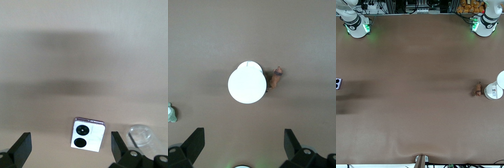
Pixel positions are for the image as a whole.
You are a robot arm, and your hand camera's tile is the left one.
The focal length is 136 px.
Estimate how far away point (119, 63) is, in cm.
27.1
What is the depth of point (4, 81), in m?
0.310
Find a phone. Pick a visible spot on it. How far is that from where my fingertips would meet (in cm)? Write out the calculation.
Where the fingertips would meet: at (71, 133), depth ≈ 16.4 cm
Phone: at (88, 134), depth ≈ 33.2 cm
Forward = object depth - fingertip depth = 33.2 - 16.4 = 16.8 cm
Right of the fingertips ≈ 3.1 cm
Down from the fingertips ≈ 6.4 cm
Total distance = sqrt(forward^2 + right^2 + down^2) = sqrt(16.8^2 + 3.1^2 + 6.4^2) = 18.2 cm
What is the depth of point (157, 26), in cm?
24.1
